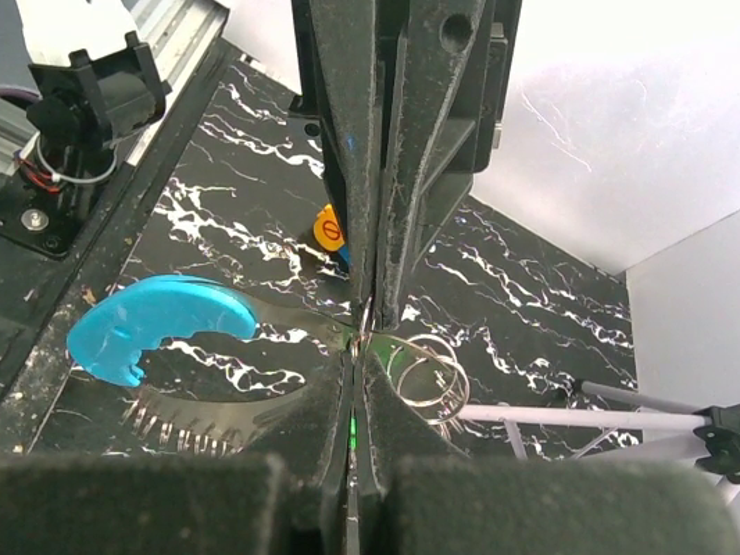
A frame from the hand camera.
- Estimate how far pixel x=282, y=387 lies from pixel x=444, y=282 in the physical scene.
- I get 0.269 m.
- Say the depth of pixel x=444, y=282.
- That's 0.691 m.
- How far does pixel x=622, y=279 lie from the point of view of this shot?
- Pixel x=622, y=279 sits about 0.926 m away.
